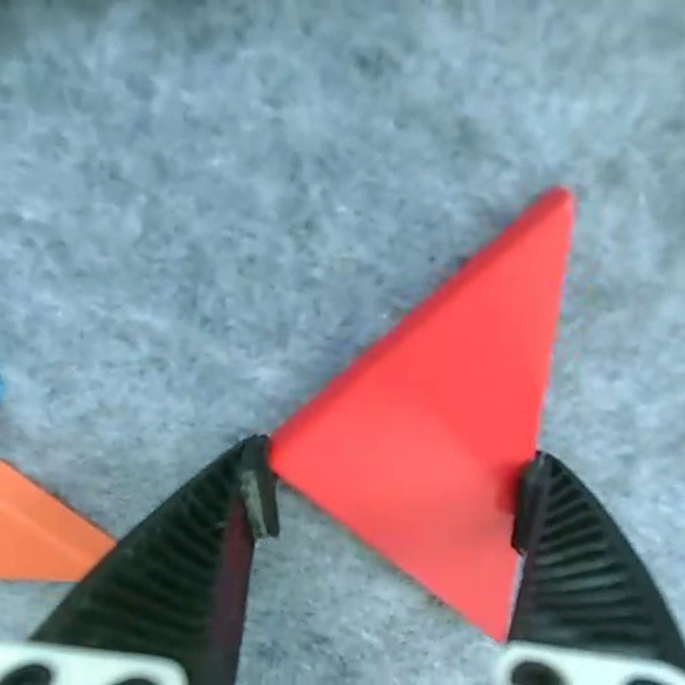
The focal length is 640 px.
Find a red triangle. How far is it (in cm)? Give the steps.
Location: (411, 448)
Endpoints: (333, 381), (538, 415)
Size in pixels = sqrt((538 - 333)^2 + (415 - 381)^2) = 208 px
True size ≈ 3.5 cm
Distance = focal length * true size / size in pixels = 640 * 3.5 / 208 = 10.8 cm
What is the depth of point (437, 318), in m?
0.098
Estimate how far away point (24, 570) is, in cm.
12.7
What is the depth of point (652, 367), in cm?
11.2
